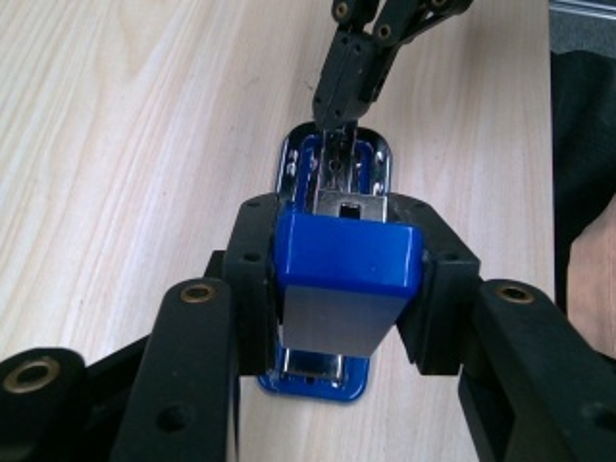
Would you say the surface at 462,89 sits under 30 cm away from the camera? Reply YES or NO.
YES

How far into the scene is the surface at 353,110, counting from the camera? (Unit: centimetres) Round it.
17 cm.

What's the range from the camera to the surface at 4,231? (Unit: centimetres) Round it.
Estimated at 21 cm.

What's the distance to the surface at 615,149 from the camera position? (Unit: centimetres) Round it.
25 cm.

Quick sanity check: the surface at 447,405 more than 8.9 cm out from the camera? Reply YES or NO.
YES

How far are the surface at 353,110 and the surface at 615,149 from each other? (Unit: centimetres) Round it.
Roughly 18 cm.

